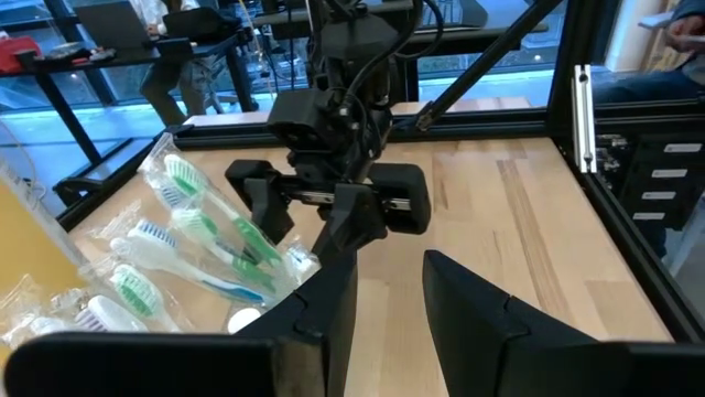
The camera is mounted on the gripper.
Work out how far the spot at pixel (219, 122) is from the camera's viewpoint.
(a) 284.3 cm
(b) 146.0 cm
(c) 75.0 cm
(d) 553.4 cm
c

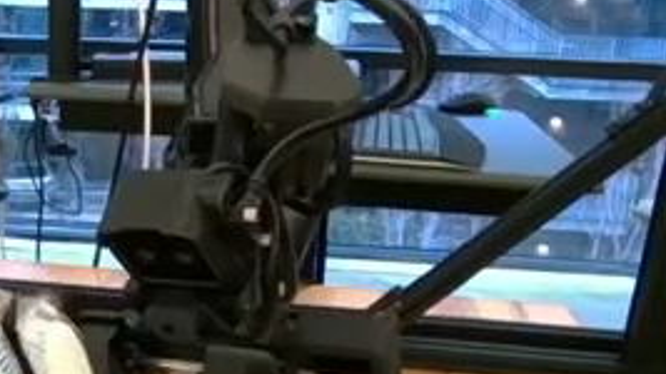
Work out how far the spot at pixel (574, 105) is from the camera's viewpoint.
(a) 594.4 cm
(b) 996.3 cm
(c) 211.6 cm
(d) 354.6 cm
d

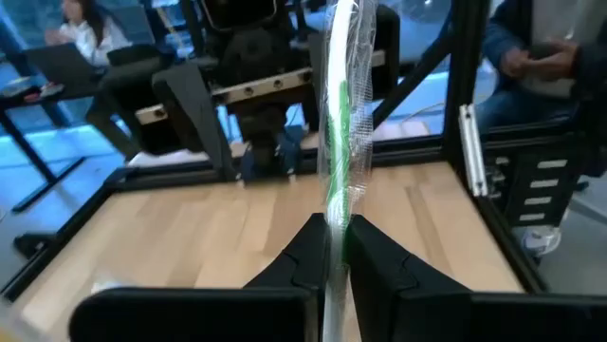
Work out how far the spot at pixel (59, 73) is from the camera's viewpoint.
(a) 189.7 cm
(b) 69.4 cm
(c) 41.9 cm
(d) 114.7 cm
a

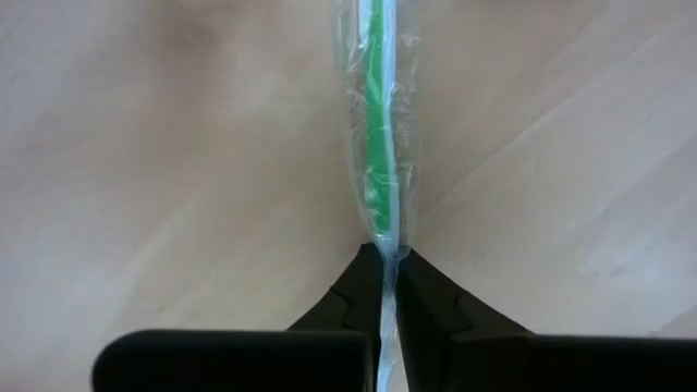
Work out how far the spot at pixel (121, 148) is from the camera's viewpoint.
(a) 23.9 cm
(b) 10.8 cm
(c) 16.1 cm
b

